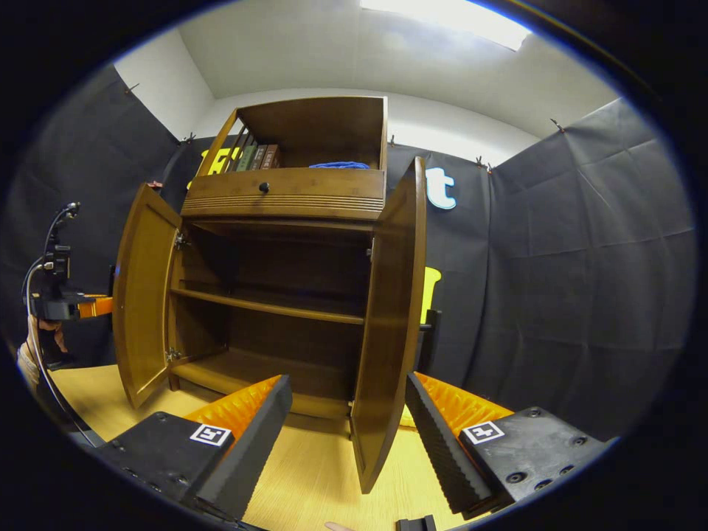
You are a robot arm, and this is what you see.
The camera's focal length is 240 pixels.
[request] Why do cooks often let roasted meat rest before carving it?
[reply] Resting helps the meat keep more of its juices when it is cut.
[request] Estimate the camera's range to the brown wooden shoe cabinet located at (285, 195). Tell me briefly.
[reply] The brown wooden shoe cabinet located at (285, 195) appears at a camera distance of 532 millimetres.
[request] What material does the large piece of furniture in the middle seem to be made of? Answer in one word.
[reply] Wood
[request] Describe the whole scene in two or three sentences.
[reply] A brown cabinet with both doors open stands on a light wood-look surface, showing empty shelves inside, with some books and something blue in its open top section. Dark fabric sheets hang around it, and a bright light shines from the ceiling. Black and orange gripper jaws reach in from the bottom, and another mechanical device is at the left.
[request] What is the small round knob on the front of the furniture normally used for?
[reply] It is normally gripped to pull a drawer open or push it closed.
